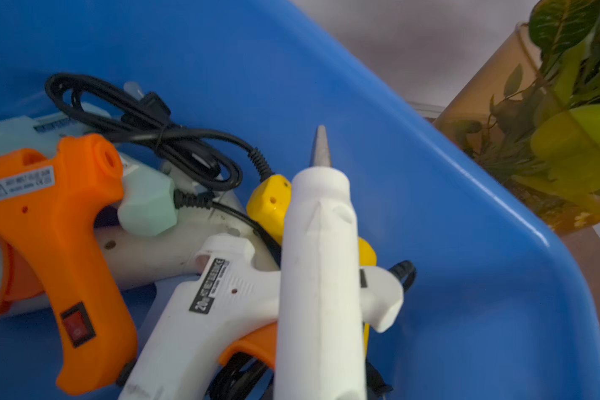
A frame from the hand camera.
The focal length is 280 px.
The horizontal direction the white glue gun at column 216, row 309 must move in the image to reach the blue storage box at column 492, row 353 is right.
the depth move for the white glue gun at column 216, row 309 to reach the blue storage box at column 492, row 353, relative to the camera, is farther
